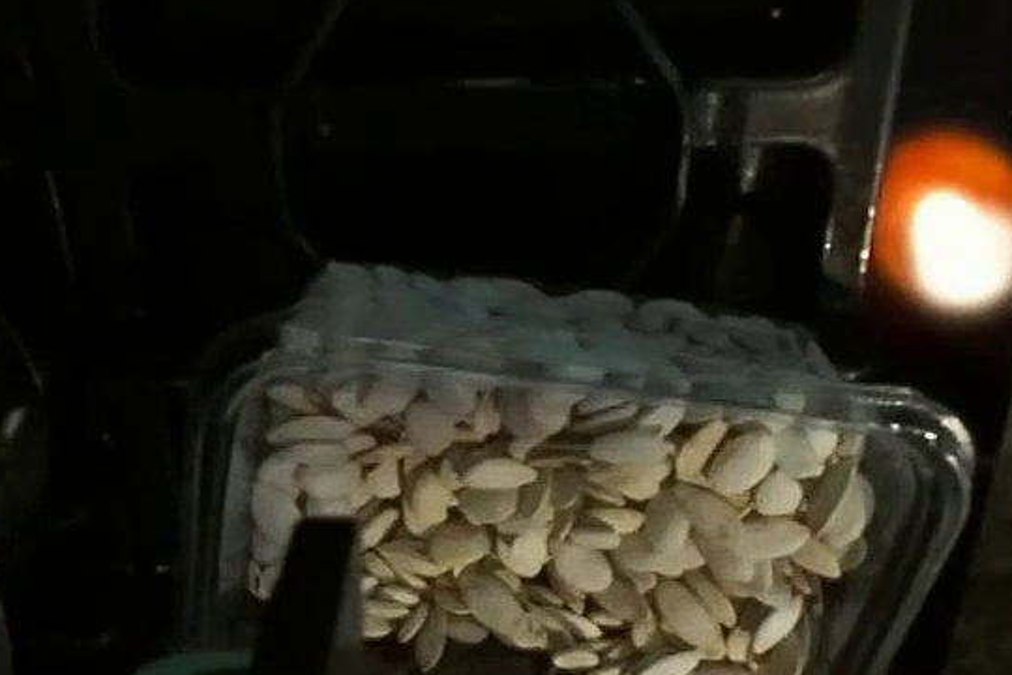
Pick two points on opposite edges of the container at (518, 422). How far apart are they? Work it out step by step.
Actual size: about 18.8 cm
Opposite edges: (190, 482), (927, 585)
Size in pixels = sqrt((927 - 190)^2 + (585 - 482)^2) = 744 px
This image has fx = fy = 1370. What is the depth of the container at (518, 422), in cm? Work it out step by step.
Distance from the camera = focal length * actual size / size in pixels = 1370 * 18.8 / 744 = 34.6 cm
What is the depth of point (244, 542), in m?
0.369
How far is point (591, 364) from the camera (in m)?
0.313
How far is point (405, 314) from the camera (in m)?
0.334
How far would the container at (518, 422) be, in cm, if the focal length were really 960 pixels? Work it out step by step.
Distance from the camera = focal length * actual size / size in pixels = 960 * 18.8 / 744 = 24.3 cm
